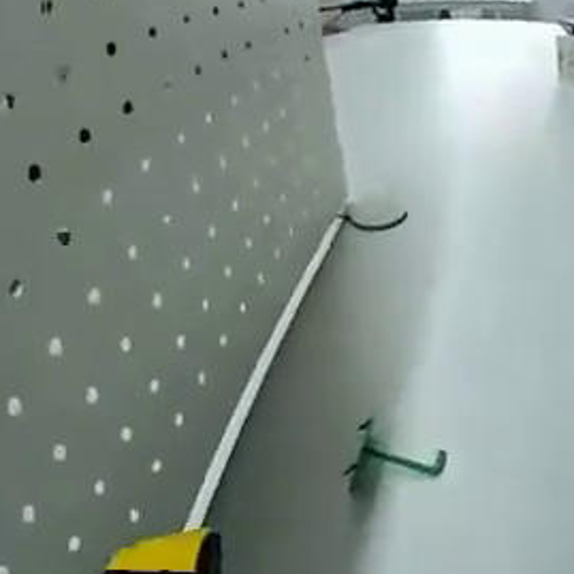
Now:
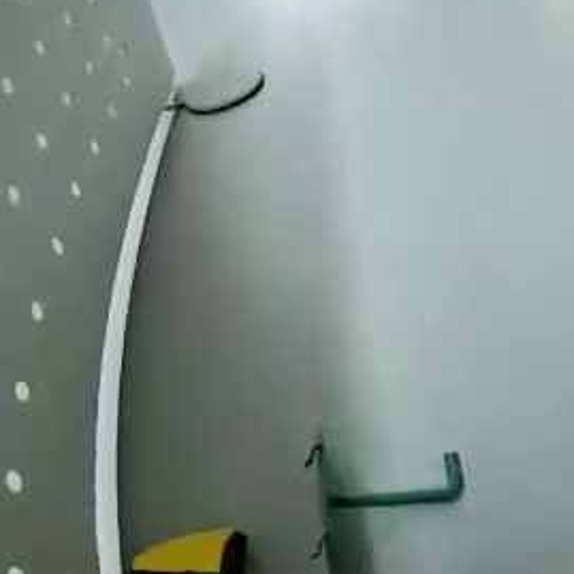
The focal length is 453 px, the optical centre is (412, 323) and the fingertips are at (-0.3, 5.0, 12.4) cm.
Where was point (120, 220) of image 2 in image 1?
[280, 300]
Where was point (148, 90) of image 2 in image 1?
[321, 191]
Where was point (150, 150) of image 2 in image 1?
[318, 249]
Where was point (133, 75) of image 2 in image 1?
[309, 170]
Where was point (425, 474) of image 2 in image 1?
[423, 455]
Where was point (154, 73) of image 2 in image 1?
[329, 177]
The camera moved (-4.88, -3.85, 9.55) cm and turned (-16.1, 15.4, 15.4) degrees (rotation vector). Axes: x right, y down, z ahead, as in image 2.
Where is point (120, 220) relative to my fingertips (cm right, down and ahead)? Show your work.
Same point in image 1: (280, 300)
Lens distortion: too large to triangulate
Estimated depth ~ 16.1 cm
Right of the camera ~ -12.5 cm
Down from the camera ~ -4.4 cm
From the fingertips = (right, down, depth) - fingertips = (-12.5, -4.4, 16.1) - (-0.3, 5.0, 12.4) = (-12.2, -9.4, 3.7) cm
Is that point where the fingertips would close? no
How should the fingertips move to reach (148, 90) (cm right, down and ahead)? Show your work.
Same point in image 1: (321, 191)
Lens distortion: too large to triangulate
Estimated depth ~ 18.7 cm
Right of the camera ~ -14.1 cm
Down from the camera ~ -12.4 cm
From the fingertips = (right, down, depth) - fingertips = (-14.1, -12.4, 18.7) - (-0.3, 5.0, 12.4) = (-13.8, -17.4, 6.3) cm
Is that point where the fingertips would close? no
